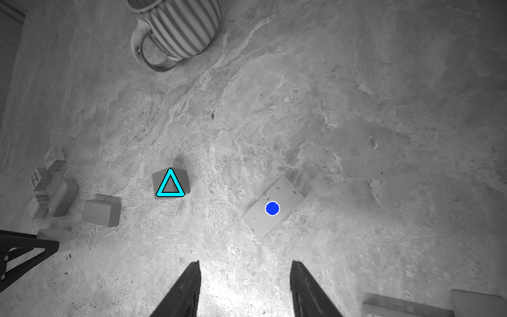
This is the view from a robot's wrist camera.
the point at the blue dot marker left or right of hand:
Right
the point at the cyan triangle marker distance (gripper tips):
14.2 centimeters
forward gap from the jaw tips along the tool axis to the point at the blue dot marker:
8.1 centimeters
